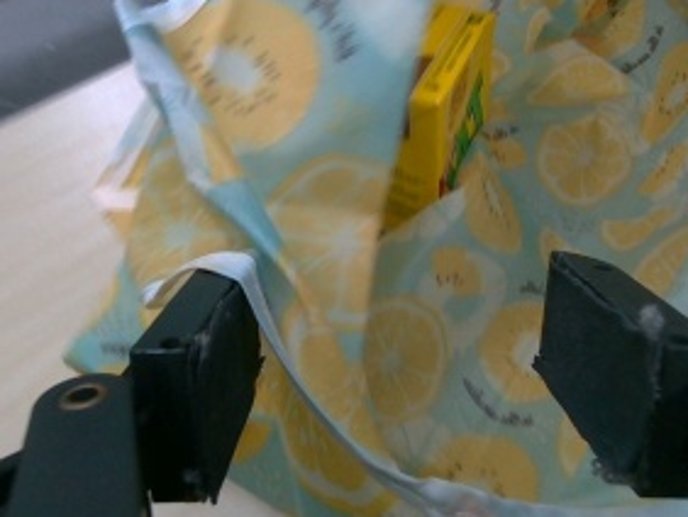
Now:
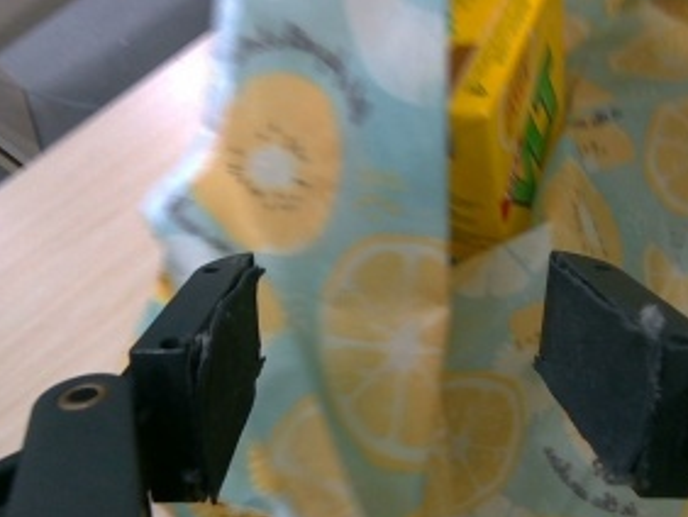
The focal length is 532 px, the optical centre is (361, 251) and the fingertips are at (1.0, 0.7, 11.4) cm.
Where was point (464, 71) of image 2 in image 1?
[424, 73]
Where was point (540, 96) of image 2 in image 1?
[472, 107]
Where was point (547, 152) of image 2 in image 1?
[467, 151]
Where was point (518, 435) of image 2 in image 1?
[442, 365]
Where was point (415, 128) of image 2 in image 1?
[389, 80]
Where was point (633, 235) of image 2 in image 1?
[530, 219]
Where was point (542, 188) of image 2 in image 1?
[460, 173]
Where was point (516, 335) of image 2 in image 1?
[437, 270]
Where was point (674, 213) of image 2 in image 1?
[564, 204]
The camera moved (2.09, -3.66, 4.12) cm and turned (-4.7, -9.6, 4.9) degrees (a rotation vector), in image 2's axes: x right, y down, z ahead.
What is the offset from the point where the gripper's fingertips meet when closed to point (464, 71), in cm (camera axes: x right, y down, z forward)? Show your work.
Match in image 1: (424, 73)
Lens distortion: small
Without the rotation = (424, 73) rotated by (4.7, 9.6, -4.9) degrees = (502, 7)
Disparity in y = 7 - 71 = -64 px
Pixels from centre = 7 - 251 = -244 px
Depth = (focal length × move down - pixels from centre × move ahead) / disparity = (532 × (-3.66) - (-244) × 4.12) / (-64) = (-1947.12 - (-1005.28)) / (-64) = -941.84 / (-64) = 14.7 cm
Right of the camera = (x - centre x) × depth / focal length = (464 - 361) × 14.7 / 532 = 2.8 cm
Down from the camera = (y - centre y) × depth / focal length = (71 - 251) × 14.7 / 532 = -5.0 cm
Offset = (right, down, depth) - fingertips = (2.8, -5.0, 14.7) - (1.0, 0.7, 11.4) = (1.8, -5.7, 3.3) cm
Between the fingers? no
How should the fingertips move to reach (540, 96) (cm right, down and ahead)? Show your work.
Match in image 1: (472, 107)
Lens distortion: small
Without the rotation = (472, 107) rotated by (4.7, 9.6, -4.9) degrees = (558, 37)
Disparity in y = 37 - 96 = -59 px
Pixels from centre = 37 - 251 = -214 px
Depth = (focal length × move down - pixels from centre × move ahead) / disparity = (532 × (-3.66) - (-214) × 4.12) / (-59) = (-1947.12 - (-881.68)) / (-59) = -1065.44 / (-59) = 18.1 cm
Right of the camera = (x - centre x) × depth / focal length = (540 - 361) × 18.1 / 532 = 6.1 cm
Down from the camera = (y - centre y) × depth / focal length = (96 - 251) × 18.1 / 532 = -5.3 cm
Offset = (right, down, depth) - fingertips = (6.1, -5.3, 18.1) - (1.0, 0.7, 11.4) = (5.1, -6.0, 6.7) cm
Between the fingers? no
